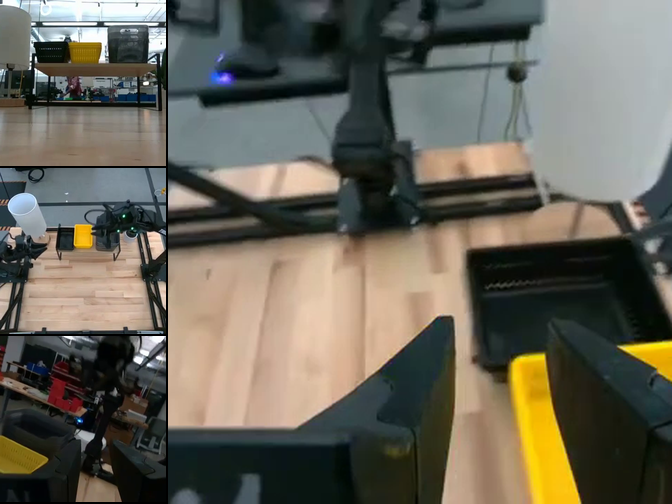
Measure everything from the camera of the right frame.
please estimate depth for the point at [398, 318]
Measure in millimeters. roughly 621 millimeters
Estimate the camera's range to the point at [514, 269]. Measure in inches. roughly 24.8 inches
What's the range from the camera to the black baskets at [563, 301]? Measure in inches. roughly 24.3 inches
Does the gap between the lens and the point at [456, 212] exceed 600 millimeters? yes
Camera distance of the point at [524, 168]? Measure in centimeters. roughly 79.2 centimeters
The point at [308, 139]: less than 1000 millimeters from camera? no
